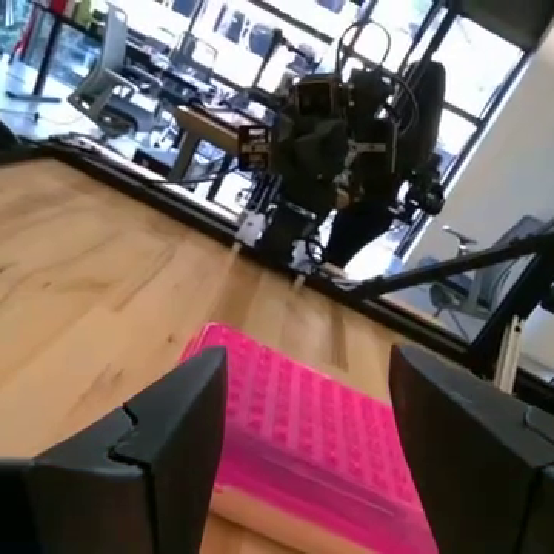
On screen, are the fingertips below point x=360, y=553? no
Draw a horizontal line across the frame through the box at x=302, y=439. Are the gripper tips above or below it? above
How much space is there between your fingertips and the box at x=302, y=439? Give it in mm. 202
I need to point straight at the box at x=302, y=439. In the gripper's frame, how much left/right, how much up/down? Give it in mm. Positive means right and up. 11, -134
